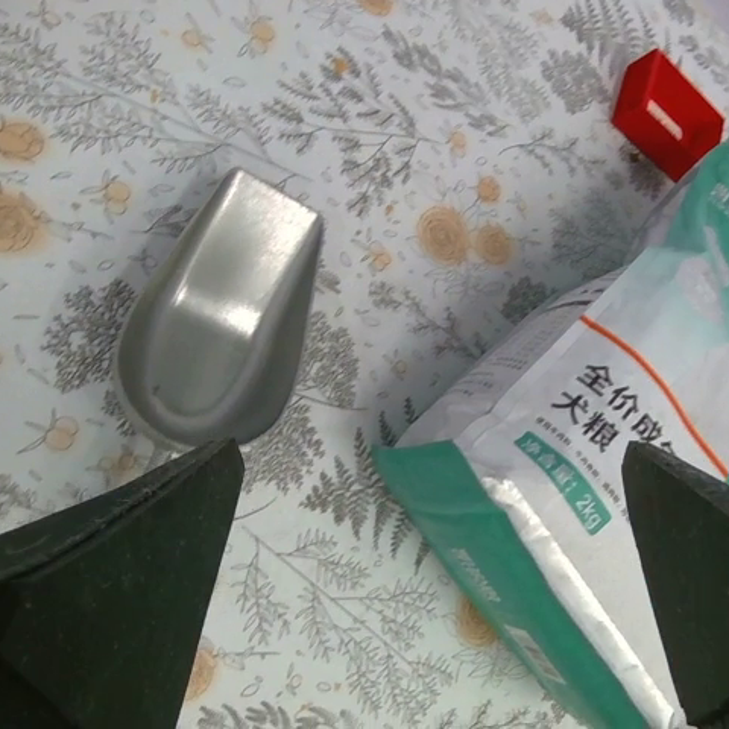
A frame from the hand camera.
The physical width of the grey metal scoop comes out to 8cm.
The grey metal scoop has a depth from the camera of 33cm.
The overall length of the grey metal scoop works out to 14cm.
